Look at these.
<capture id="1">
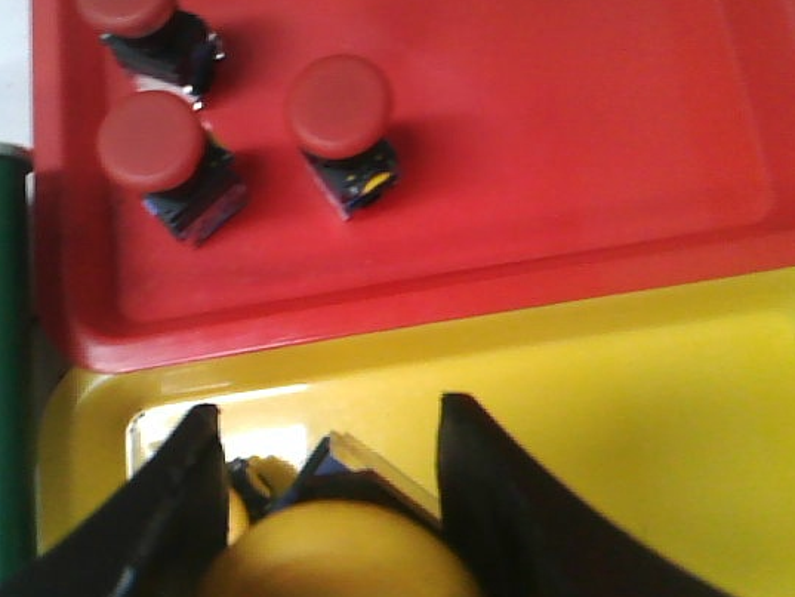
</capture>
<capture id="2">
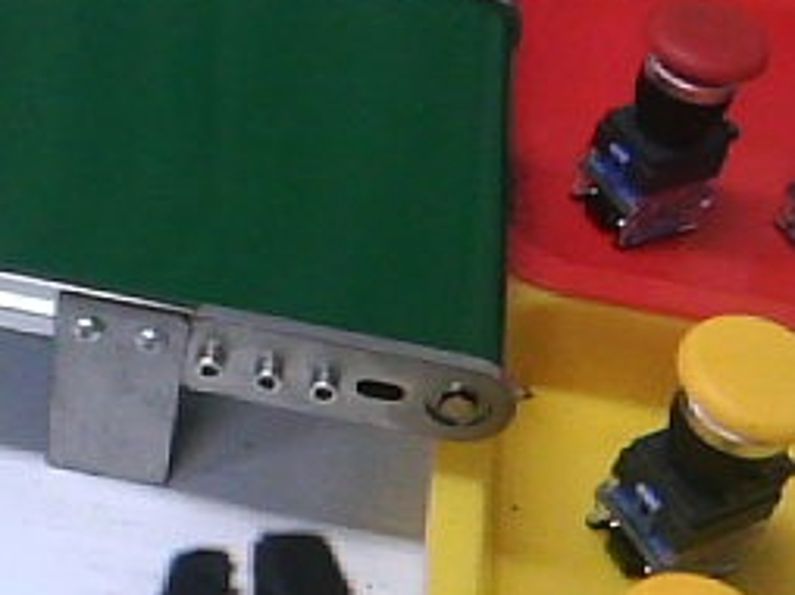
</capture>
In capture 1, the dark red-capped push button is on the left.
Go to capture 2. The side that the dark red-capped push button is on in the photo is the right.
